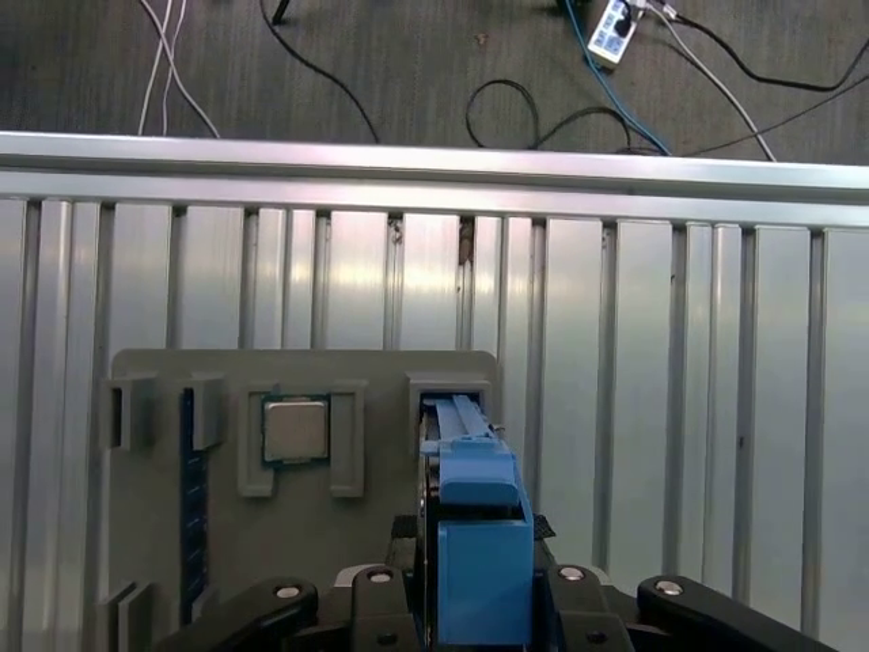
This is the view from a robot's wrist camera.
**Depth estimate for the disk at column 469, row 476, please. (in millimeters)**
125 mm or so.

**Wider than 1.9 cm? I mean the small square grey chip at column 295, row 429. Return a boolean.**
true

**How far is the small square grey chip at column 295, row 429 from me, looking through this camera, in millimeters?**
Roughly 278 mm from the viewpoint.

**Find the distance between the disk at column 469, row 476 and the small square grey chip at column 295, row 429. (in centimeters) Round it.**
Roughly 17 cm in a straight line.

